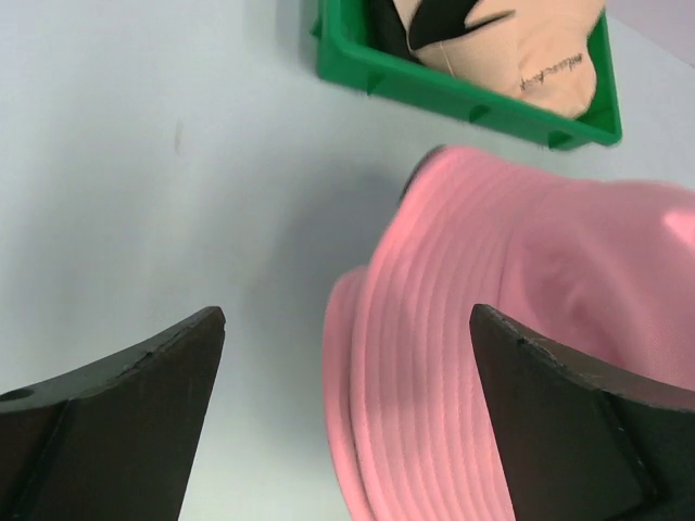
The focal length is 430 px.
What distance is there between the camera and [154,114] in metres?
0.312

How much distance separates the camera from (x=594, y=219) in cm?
18.3

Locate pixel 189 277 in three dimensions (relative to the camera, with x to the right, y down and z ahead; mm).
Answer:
(-115, 13, 304)

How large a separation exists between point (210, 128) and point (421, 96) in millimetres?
201

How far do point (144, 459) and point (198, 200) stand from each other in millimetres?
251

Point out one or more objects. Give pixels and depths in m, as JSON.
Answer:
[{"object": "green tray", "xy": [456, 100], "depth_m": 0.410}, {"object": "pink brim", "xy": [434, 359], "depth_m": 0.193}]

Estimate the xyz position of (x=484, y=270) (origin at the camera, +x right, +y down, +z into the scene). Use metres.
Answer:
(0.067, 0.005, 0.210)

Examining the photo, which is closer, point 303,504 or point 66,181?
point 66,181

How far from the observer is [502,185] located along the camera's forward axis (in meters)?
0.228

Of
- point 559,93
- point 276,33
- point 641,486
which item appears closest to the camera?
point 641,486

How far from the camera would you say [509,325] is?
119mm

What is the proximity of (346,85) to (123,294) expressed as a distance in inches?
10.24

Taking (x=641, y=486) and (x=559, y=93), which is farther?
(x=559, y=93)

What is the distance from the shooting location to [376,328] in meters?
0.189

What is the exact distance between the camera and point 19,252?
0.847 feet

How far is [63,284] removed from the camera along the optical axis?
26.6 centimetres

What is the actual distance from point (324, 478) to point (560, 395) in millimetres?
283

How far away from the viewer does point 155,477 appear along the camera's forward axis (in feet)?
0.314
